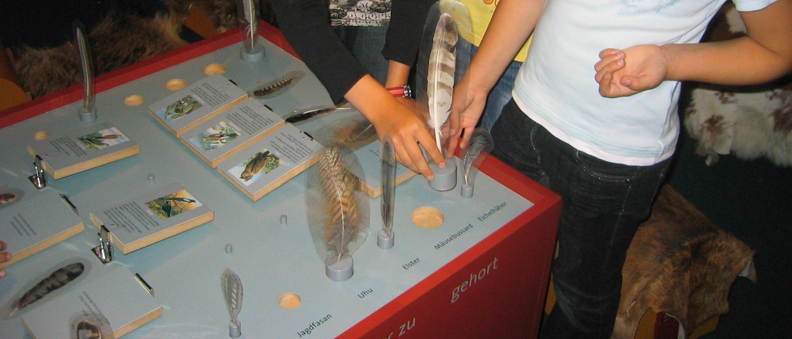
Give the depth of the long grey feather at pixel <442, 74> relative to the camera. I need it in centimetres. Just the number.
166.8
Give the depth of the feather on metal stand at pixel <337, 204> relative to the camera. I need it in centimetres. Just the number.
159.1
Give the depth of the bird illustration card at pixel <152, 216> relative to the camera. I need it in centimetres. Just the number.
169.7
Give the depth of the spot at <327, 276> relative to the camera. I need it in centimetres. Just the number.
160.9
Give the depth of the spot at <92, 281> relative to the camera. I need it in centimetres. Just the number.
159.4
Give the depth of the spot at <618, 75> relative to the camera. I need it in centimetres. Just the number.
150.0
